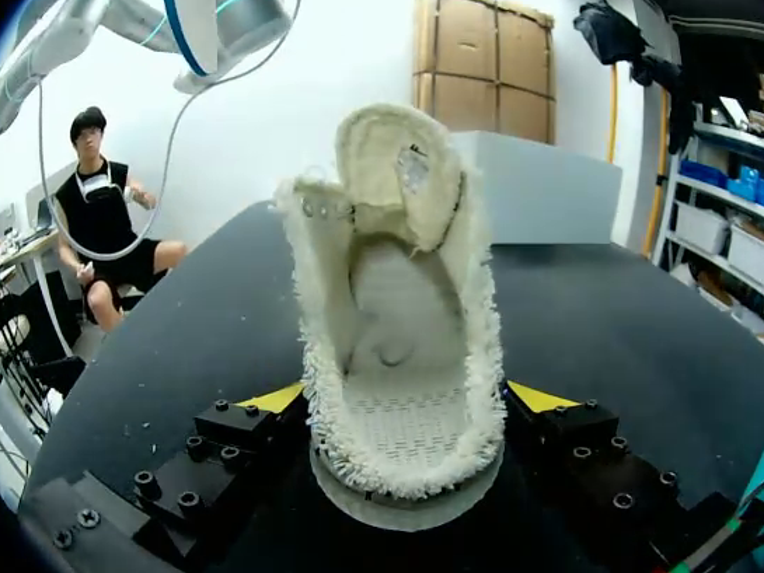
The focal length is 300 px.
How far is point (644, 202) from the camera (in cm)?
155.3
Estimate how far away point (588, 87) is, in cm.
138.1
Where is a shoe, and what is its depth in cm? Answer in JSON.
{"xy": [418, 477], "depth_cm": 7.1}
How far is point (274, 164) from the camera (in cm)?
131.7
